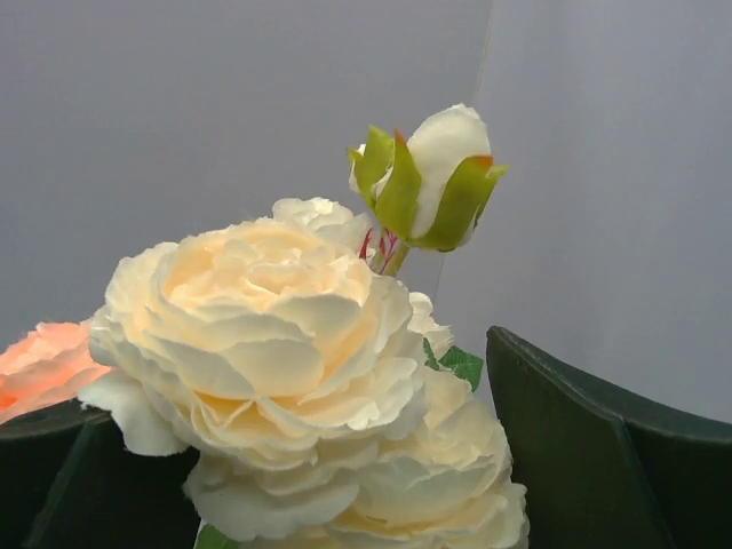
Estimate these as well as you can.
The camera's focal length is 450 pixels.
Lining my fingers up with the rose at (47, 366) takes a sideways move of 10.4 cm to the left.
